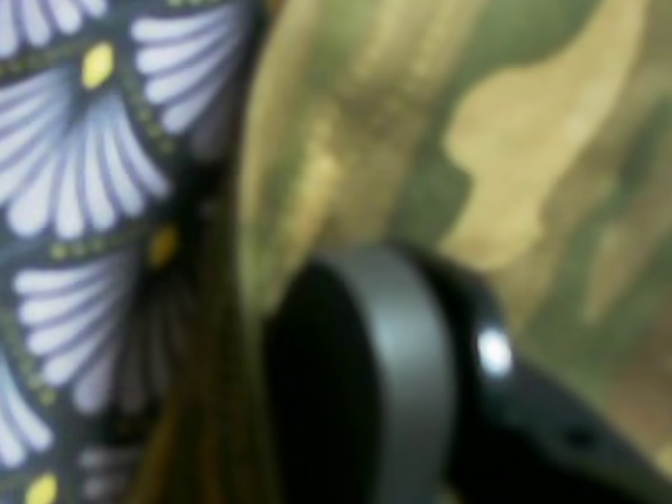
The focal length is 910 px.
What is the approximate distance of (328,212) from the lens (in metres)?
0.12

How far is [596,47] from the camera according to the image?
0.14m

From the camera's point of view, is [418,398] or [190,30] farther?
[190,30]

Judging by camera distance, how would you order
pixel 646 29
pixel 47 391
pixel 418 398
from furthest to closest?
pixel 646 29 > pixel 47 391 > pixel 418 398

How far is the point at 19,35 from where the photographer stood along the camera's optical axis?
0.12 metres

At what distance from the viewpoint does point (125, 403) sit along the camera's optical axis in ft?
0.41

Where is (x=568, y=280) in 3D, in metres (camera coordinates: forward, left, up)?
(0.127, -0.029, -0.004)

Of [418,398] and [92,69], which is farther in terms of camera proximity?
[92,69]

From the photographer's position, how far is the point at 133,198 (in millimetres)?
127

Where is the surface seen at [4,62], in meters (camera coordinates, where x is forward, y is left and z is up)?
(0.124, 0.046, 0.027)

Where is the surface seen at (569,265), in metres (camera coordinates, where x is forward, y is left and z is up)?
(0.127, -0.029, -0.002)

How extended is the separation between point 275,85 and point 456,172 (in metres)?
0.03

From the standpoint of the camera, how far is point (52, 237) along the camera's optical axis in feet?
0.41

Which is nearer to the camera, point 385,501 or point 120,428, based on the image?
point 385,501

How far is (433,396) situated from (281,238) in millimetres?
39

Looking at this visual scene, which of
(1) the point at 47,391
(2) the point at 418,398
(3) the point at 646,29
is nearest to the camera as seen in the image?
(2) the point at 418,398

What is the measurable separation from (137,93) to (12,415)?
0.160 ft

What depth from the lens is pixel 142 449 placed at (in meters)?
0.12

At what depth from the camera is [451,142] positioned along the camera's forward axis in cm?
12.3

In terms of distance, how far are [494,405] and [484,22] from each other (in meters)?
0.06

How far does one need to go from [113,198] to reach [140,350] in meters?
0.02

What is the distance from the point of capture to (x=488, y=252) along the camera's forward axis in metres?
0.12

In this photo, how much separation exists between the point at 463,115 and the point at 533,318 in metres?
0.03
